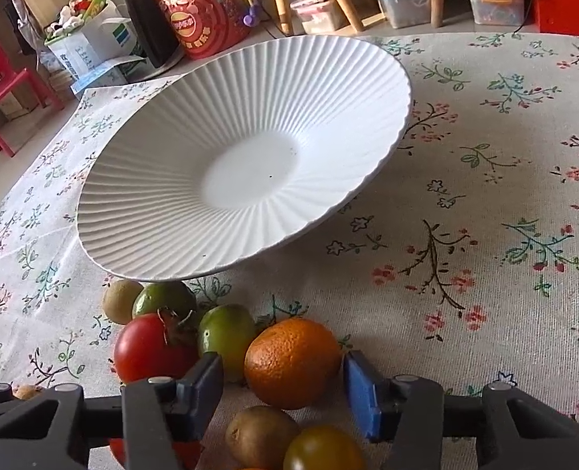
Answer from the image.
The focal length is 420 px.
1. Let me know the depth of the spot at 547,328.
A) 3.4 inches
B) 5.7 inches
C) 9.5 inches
B
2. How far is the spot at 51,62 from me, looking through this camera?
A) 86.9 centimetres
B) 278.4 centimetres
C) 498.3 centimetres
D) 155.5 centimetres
D
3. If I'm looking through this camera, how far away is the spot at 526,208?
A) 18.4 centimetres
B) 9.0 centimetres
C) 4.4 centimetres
A
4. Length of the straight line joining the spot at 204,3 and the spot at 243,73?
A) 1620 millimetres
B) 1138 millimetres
B
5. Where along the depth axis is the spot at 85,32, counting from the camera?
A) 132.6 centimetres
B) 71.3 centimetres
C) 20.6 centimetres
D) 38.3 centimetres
A
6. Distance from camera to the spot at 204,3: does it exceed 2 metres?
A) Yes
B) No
B
